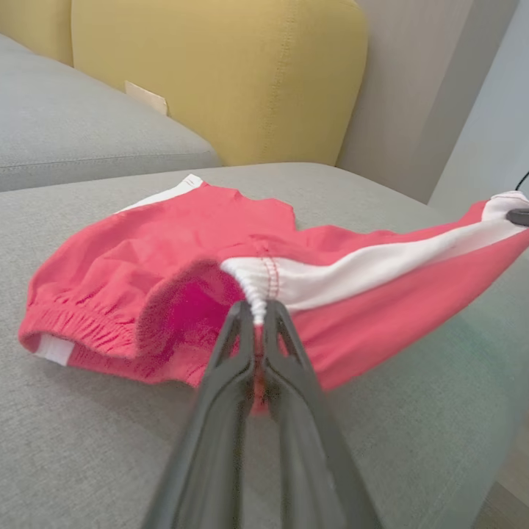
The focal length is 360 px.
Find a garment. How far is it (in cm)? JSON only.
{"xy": [137, 287], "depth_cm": 19.9}
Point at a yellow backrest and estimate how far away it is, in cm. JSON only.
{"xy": [251, 63], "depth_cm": 72.6}
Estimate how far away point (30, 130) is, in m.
0.595
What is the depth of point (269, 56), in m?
0.700
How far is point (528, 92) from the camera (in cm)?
85.0
